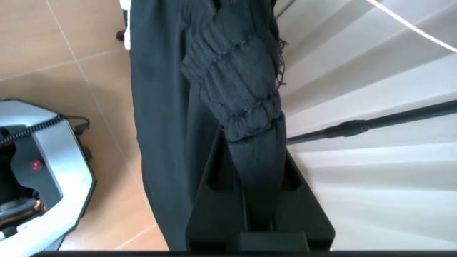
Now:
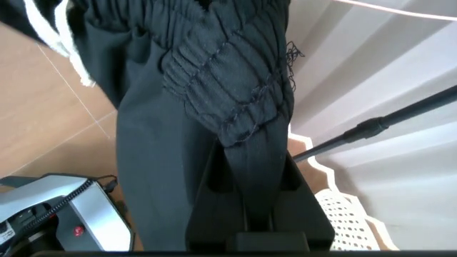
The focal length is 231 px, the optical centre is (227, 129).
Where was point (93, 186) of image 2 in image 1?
[63, 124]
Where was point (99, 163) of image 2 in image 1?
[70, 104]
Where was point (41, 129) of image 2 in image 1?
[10, 50]
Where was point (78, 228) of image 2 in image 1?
[37, 162]
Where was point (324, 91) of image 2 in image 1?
[311, 91]
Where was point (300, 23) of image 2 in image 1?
[309, 19]
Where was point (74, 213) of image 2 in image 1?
[35, 146]
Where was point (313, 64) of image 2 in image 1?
[309, 63]
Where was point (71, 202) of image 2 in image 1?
[34, 134]
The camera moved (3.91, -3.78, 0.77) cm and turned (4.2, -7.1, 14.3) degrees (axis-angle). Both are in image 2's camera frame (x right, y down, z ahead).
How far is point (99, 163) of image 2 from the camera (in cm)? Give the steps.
Match in image 1: (70, 104)
Lens distortion: small
Without the rotation = (70, 104) rotated by (-4.2, 7.1, -14.3) degrees = (109, 155)
Parallax in x = 109 - 99 = 10 px
Pixels from centre = 109 - 227 = -118 px
Depth = (focal length × move right - pixels from centre × move ahead) / parallax = (231 × 3.91 - (-118) × 0.77) / 10 = (903.21 - (-90.86)) / 10 = 994.07 / 10 = 99.4 cm
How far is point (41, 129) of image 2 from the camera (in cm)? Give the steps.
Match in image 1: (10, 50)
Lens distortion: too large to triangulate
Depth by eye ≈ 99.7 cm
